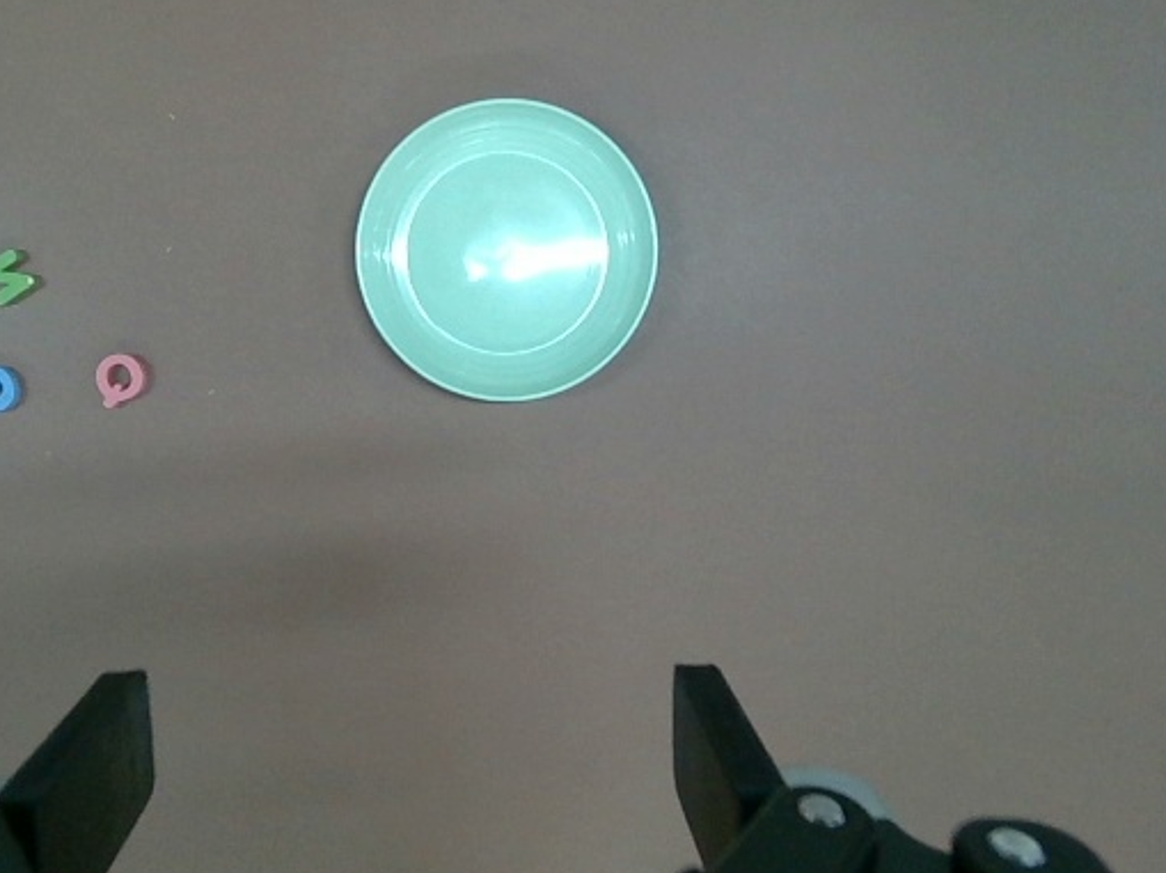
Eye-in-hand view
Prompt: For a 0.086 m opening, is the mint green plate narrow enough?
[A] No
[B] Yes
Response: A

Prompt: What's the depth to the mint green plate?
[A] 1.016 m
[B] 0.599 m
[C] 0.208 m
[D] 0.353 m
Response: B

